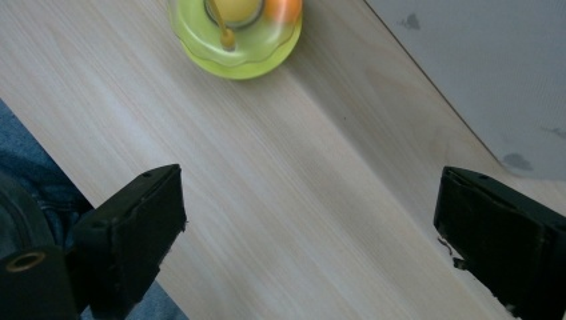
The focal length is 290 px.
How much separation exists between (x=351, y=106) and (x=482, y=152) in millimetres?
114

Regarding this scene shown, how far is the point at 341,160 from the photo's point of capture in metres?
0.236

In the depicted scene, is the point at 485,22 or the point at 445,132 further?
the point at 445,132

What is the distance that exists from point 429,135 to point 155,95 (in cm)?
22.5

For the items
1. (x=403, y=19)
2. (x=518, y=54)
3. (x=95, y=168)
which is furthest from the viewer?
(x=95, y=168)

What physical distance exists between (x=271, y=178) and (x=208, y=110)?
0.075 m

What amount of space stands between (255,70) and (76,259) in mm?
159

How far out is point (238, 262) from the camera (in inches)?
9.28

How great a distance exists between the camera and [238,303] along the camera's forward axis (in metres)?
0.236

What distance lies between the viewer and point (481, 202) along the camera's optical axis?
7.5cm

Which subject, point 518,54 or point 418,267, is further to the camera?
point 418,267

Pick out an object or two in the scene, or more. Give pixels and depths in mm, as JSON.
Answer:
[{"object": "toy", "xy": [232, 40], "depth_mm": 184}]

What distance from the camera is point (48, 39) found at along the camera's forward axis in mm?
232

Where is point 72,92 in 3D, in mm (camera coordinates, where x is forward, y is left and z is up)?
(232, 169, 54)

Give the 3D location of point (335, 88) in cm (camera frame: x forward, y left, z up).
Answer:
(23.5, -4.3, 5.8)

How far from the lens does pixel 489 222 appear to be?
73 millimetres

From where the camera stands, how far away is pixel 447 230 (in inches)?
3.51

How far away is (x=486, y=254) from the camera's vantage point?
0.244 feet
